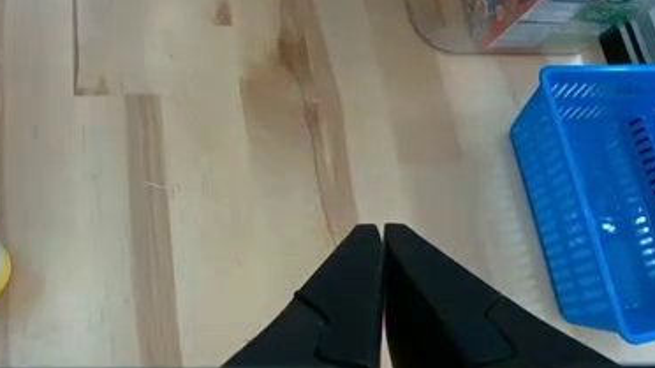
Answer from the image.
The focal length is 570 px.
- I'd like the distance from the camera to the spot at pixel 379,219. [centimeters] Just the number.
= 33
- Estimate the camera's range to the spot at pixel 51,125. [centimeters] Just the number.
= 29
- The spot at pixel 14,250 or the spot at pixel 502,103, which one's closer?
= spot at pixel 14,250
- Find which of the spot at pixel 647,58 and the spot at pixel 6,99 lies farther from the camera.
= spot at pixel 647,58
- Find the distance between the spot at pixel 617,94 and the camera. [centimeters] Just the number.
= 36
